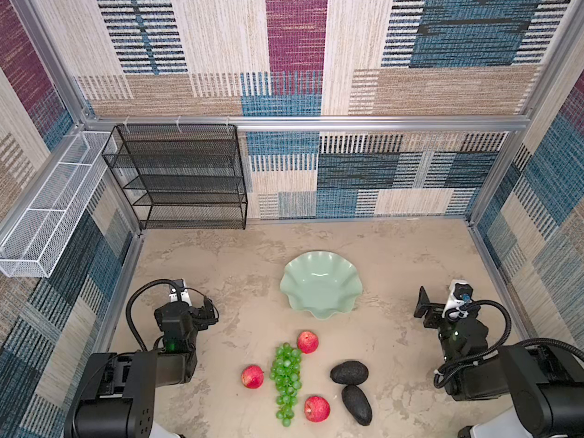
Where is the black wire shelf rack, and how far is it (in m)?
(173, 177), 1.129 m
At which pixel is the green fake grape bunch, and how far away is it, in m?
(286, 370), 0.851 m
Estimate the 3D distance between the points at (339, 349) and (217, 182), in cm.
64.7
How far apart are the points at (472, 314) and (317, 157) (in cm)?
61.7
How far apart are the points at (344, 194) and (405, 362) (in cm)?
57.8
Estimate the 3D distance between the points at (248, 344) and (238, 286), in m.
0.197
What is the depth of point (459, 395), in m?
0.698
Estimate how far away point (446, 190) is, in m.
1.189
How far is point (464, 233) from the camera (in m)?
1.203
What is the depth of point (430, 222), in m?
1.236
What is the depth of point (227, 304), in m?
1.025
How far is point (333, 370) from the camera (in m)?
0.864
